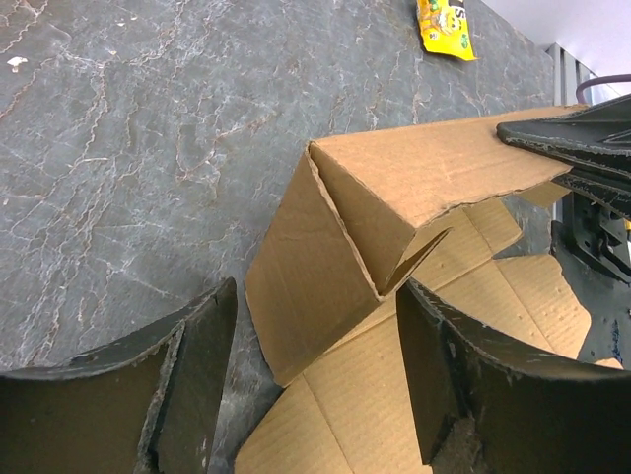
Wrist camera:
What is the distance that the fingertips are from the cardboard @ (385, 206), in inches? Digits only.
2.4
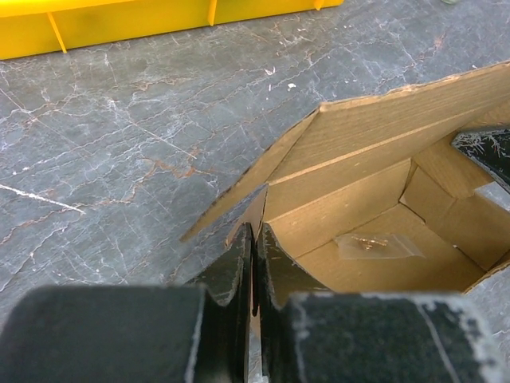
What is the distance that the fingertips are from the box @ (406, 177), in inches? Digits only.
6.7
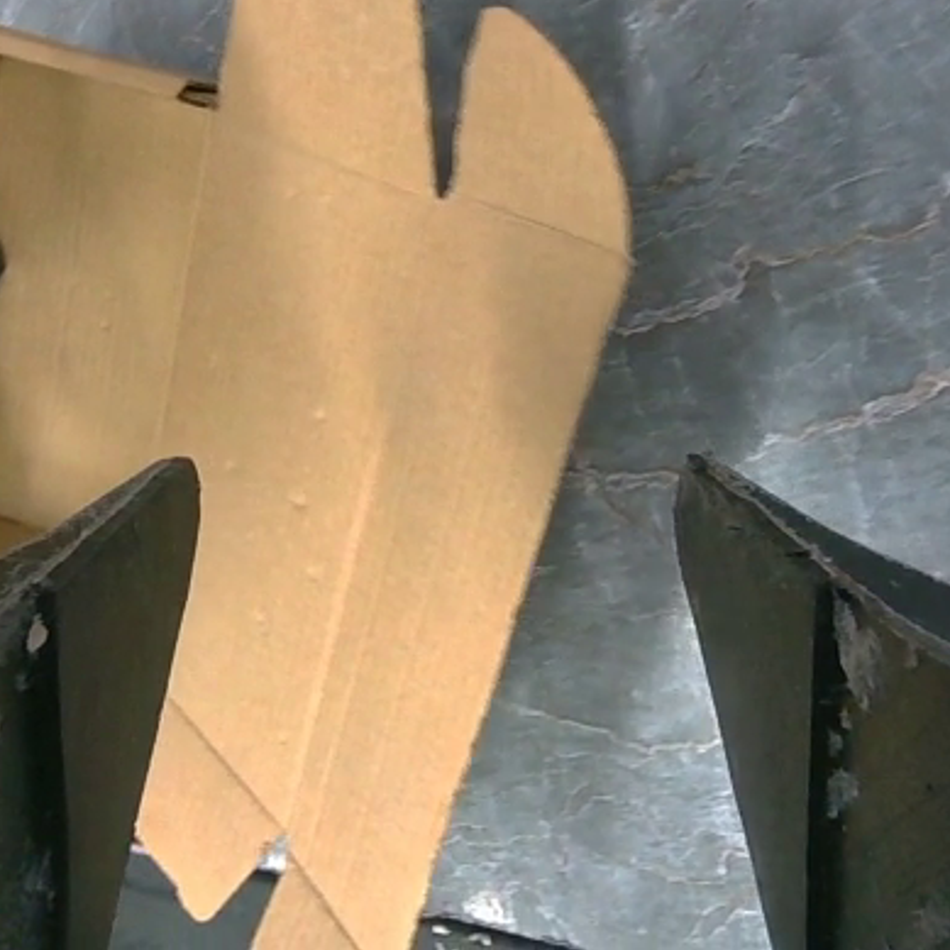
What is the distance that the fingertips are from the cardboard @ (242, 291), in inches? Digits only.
4.8
